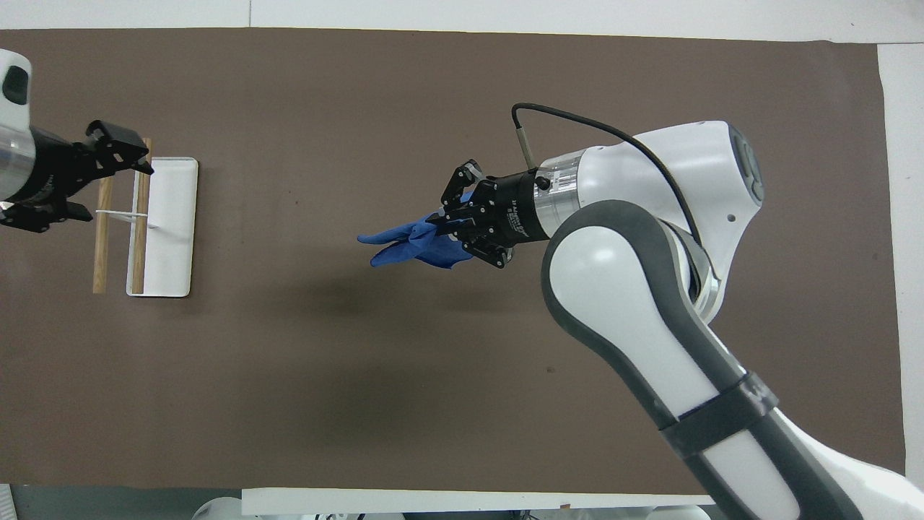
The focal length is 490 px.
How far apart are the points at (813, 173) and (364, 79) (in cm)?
81.2
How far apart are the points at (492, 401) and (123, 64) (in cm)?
88.1
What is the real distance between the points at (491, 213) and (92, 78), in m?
0.816
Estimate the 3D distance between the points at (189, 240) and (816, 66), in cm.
113.9
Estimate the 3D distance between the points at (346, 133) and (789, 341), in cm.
84.6
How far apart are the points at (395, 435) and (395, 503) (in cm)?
11.0
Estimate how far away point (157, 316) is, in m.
0.840
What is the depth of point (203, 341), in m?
0.836
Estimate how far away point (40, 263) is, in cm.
84.7
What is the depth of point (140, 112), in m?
0.878
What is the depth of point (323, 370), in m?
0.839
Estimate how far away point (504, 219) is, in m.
0.505
